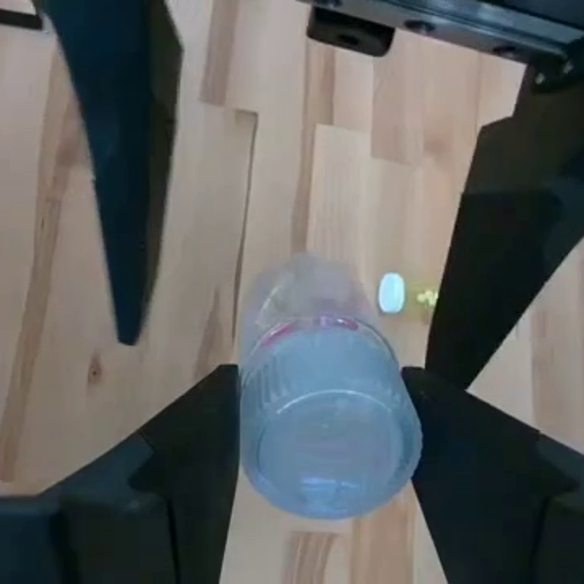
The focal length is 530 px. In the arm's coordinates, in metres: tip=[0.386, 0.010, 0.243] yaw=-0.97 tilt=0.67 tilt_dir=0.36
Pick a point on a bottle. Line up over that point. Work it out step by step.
Bottle: at (322, 404)
Going straight down, the gripper lands at: (322, 388)
Error right in the picture ≈ -0.006 m
Error up in the picture ≈ -0.005 m
Picture right, in the arm's axes = (cos(yaw), sin(yaw)) = (cos(-0.97), sin(-0.97)) = (0.565, -0.825)
Picture up, in the arm's axes = (-sin(yaw), cos(yaw)) = (0.825, 0.565)
Move = error right × picture right + error up × picture up = -0.006 × (0.565, -0.825) + (-0.005) × (0.825, 0.565) = (-0.008, 0.002) m
Goal = tip + move = (0.386, 0.010) + (-0.008, 0.002) = (0.378, 0.012) m
Length of the move = √((-0.008)² + 0.002²) = 0.008 m
Lined up before the move (within 0.02 m)? 0.008 < 0.02, so yes
